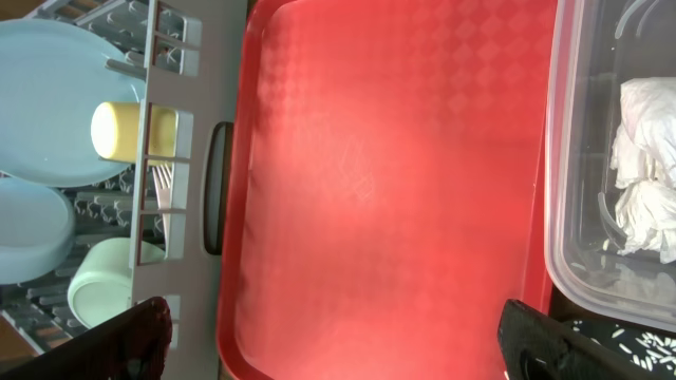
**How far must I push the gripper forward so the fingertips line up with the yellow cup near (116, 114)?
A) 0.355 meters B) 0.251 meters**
B

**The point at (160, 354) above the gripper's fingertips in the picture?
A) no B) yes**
A

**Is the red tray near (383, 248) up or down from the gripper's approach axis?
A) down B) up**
A

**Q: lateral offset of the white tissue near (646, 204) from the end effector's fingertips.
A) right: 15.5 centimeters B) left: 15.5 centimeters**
A

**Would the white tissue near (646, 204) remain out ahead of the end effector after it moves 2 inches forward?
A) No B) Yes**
B

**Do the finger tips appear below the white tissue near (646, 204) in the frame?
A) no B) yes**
B

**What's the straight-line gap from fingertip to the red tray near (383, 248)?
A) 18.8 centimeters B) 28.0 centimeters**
A

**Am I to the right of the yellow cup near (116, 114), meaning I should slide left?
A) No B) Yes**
B

